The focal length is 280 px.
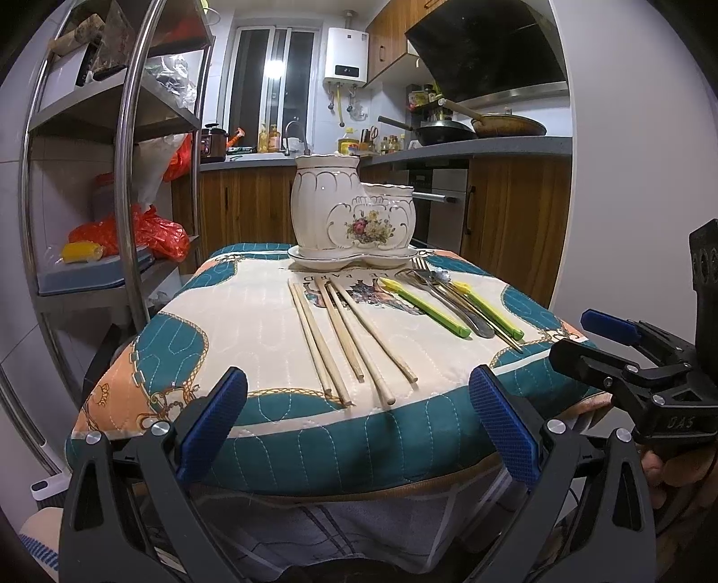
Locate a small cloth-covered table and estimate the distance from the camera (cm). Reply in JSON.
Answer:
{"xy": [202, 323], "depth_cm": 21.4}

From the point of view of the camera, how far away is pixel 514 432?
70 mm

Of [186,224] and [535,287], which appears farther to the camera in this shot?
[186,224]

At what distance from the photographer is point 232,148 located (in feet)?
6.223

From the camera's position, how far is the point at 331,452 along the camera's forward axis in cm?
13.5

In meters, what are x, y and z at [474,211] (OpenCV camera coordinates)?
(0.355, -0.248, 0.749)

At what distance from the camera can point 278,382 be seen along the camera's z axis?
0.158 metres

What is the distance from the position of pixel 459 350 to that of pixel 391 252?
0.206 metres

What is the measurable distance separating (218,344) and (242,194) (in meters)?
1.591

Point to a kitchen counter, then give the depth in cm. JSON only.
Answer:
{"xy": [471, 148], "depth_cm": 67.0}

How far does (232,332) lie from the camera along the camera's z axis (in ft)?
0.678

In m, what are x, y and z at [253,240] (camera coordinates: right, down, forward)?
(-0.646, -0.342, 1.644)

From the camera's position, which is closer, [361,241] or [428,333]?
[428,333]

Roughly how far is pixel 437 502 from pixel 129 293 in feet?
1.881

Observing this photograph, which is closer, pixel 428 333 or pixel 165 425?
pixel 165 425

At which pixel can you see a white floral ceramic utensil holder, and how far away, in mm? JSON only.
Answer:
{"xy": [352, 220], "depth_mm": 339}

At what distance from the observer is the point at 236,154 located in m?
1.886

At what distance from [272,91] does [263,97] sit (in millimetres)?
103

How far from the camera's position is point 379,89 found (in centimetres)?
178.6

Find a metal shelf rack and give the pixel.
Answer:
[125, 178]

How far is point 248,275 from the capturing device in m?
0.336
